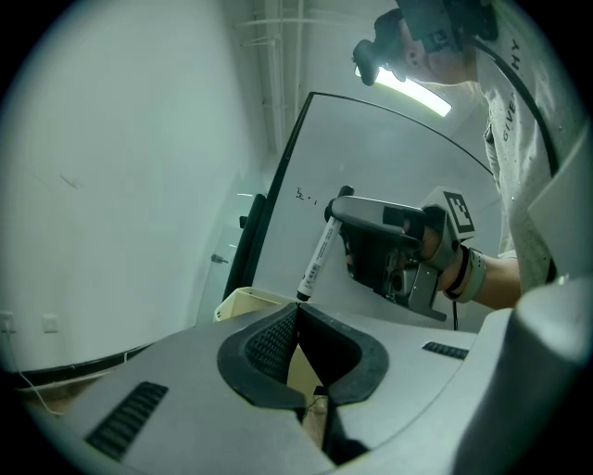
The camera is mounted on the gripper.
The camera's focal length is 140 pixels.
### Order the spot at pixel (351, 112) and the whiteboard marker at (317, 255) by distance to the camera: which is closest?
whiteboard marker at (317, 255)

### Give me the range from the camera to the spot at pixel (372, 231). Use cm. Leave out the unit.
12.6

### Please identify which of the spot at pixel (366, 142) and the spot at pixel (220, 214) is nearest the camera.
spot at pixel (366, 142)

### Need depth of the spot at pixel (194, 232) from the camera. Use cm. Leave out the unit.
124.2

